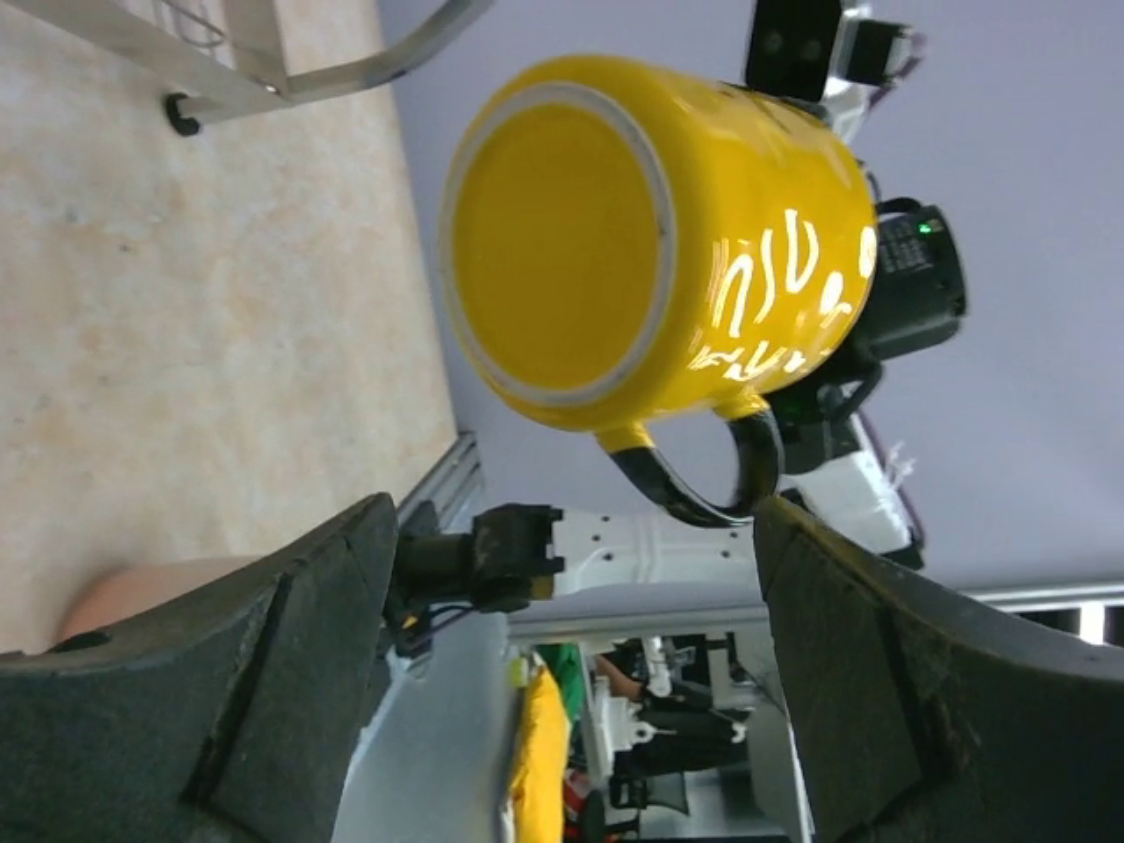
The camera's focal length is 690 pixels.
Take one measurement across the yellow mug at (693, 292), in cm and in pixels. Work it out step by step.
True size ≈ 10.6 cm
Edges: (449, 175), (826, 356)
Size in the image = sqrt((826 - 449)^2 + (356 - 175)^2) = 418 px
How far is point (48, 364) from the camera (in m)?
0.29
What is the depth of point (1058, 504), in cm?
86.2
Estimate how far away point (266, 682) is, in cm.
8.7
